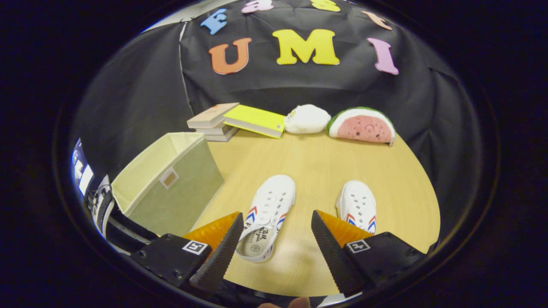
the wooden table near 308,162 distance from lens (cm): 40.7
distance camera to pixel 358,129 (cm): 44.0
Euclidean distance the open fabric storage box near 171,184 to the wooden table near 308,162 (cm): 36.1
